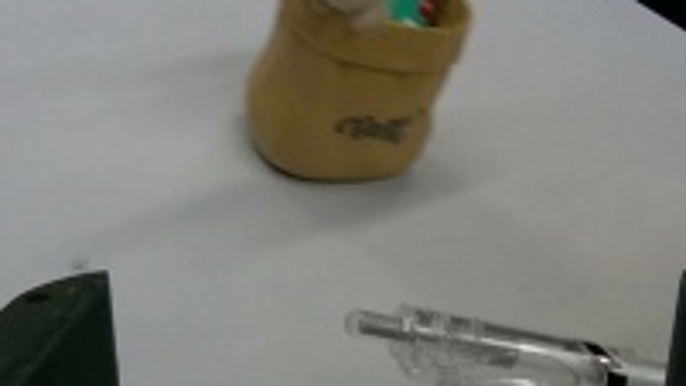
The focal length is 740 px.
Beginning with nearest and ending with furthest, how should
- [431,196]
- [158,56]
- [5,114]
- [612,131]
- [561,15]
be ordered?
[5,114] < [431,196] < [158,56] < [612,131] < [561,15]

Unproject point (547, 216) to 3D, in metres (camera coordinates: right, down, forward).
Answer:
(0.097, 0.012, 0.352)

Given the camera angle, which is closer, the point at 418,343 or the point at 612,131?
the point at 418,343

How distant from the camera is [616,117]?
455mm

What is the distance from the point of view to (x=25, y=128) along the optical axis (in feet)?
1.004

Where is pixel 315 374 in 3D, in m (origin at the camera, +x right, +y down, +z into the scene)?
(-0.009, 0.060, 0.243)

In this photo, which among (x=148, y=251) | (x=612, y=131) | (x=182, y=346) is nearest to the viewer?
(x=182, y=346)

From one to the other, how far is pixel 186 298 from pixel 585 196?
215 mm

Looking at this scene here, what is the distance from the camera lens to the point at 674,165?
424 mm

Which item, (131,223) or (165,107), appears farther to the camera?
(165,107)

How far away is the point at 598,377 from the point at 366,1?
15.9 centimetres

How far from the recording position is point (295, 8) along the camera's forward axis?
0.291 metres

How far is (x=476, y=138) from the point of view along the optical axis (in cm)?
39.1

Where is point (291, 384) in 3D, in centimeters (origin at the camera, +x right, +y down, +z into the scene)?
(-1.7, 6.2, 23.7)

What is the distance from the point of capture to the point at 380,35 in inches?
11.15

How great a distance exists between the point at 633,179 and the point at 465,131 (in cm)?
9.5

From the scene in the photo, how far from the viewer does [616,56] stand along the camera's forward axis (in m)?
0.529

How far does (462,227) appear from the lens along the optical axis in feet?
1.076

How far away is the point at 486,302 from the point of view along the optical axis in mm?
293

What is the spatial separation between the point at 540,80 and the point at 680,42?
0.625 feet

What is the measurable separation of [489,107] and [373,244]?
0.153 m

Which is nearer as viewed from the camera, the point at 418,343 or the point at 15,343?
the point at 15,343

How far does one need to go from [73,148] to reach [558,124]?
0.868ft
